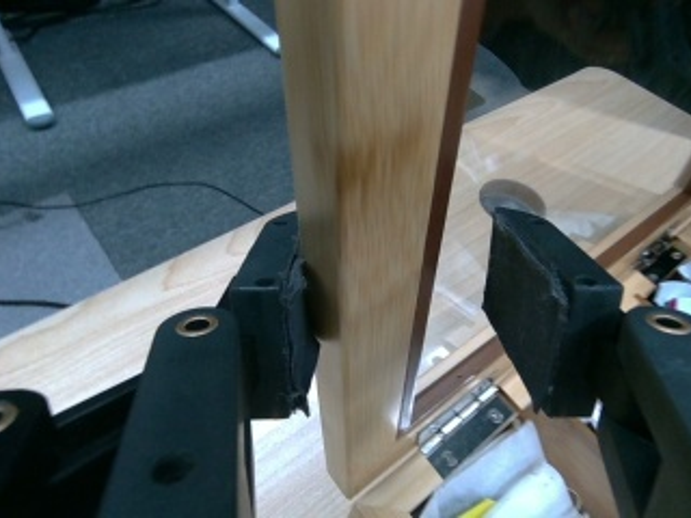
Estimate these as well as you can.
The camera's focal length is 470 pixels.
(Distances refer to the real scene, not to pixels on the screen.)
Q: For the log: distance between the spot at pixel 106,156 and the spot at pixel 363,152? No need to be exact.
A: About 139 centimeters.
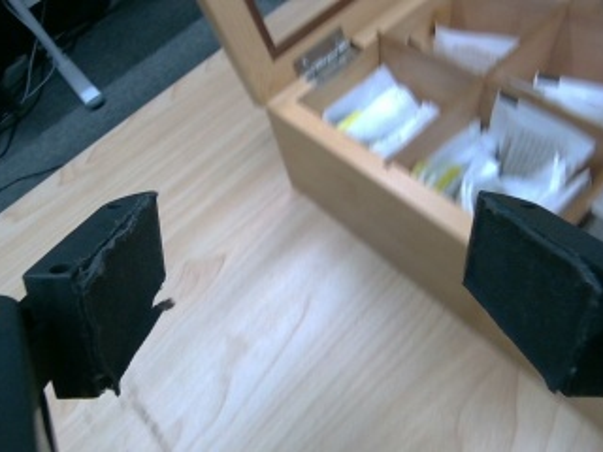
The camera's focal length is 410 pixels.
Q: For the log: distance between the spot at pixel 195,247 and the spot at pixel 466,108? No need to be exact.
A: About 18 centimeters.
